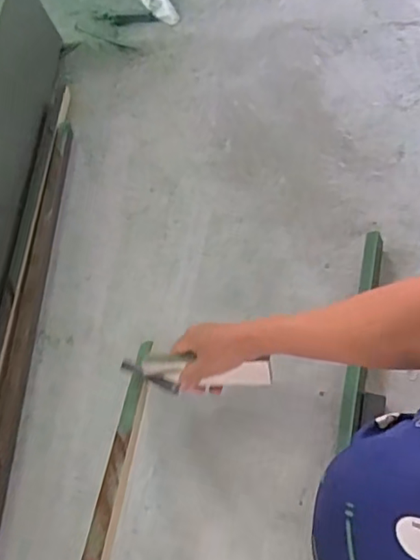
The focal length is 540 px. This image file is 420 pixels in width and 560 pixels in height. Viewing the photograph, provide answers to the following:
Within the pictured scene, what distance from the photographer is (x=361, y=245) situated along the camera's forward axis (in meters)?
0.77

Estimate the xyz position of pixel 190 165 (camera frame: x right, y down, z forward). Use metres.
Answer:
(-0.031, -0.184, 0.866)

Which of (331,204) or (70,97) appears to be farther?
(70,97)

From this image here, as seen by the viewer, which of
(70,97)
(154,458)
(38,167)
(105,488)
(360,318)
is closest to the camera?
(360,318)

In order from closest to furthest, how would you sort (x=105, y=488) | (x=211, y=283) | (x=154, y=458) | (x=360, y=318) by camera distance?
(x=360, y=318) → (x=105, y=488) → (x=154, y=458) → (x=211, y=283)

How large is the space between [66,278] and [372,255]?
43.4cm

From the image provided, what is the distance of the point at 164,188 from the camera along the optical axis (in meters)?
0.85

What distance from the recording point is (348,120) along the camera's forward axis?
906mm

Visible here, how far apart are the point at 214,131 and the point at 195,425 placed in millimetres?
489

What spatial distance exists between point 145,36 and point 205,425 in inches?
29.28

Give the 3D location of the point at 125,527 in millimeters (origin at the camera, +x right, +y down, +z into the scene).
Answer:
(-95, 276, 600)

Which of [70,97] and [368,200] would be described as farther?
[70,97]

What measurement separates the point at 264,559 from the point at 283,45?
0.86m

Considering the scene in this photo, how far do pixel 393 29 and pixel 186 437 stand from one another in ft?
2.69

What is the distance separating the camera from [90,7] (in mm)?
1057

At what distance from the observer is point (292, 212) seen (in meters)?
0.81

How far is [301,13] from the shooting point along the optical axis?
3.409 feet

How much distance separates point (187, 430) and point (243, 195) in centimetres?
37.0

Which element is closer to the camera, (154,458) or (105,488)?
(105,488)

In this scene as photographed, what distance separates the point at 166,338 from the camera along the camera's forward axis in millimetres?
707

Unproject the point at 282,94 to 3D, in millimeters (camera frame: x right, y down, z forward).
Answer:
(125, -319, 929)

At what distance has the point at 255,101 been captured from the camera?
925mm

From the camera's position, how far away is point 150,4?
108.0 cm
